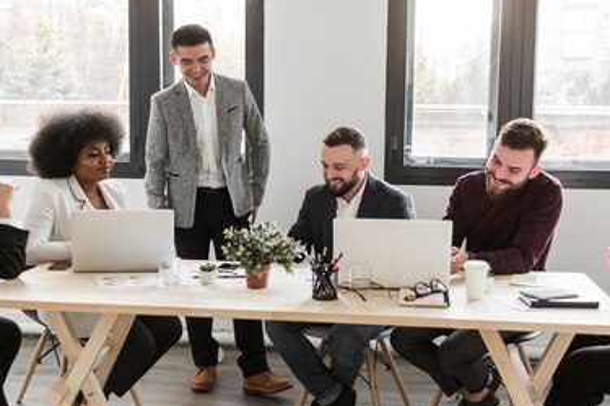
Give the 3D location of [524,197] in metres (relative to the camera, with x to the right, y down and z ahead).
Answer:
(0.89, -0.02, 3.67)

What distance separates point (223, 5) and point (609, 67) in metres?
2.04

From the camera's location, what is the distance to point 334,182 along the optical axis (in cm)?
364

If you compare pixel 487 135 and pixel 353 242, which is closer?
pixel 353 242

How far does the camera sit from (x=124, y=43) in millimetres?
4944

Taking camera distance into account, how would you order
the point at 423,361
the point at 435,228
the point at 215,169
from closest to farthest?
the point at 435,228 → the point at 423,361 → the point at 215,169

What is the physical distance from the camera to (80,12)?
4.98 meters

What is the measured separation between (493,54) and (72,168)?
227 cm

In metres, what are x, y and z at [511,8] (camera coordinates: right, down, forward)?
(1.05, -0.99, 4.58)

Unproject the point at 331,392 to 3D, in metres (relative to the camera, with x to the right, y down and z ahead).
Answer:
(0.10, 0.73, 3.47)

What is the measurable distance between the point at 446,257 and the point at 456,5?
6.88 ft

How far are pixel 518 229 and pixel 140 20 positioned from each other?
7.86ft

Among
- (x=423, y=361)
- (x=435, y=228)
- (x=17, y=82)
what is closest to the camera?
(x=435, y=228)

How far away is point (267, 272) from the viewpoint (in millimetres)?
3088

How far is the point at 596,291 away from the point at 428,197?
66.0 inches

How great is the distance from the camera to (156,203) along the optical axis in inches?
167

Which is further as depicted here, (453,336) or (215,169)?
(215,169)

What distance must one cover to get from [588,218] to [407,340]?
1.51 m

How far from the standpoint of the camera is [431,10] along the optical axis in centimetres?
470

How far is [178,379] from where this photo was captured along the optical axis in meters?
4.32

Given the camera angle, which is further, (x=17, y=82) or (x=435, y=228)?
(x=17, y=82)

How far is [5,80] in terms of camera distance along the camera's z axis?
510cm

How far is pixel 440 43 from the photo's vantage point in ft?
15.5
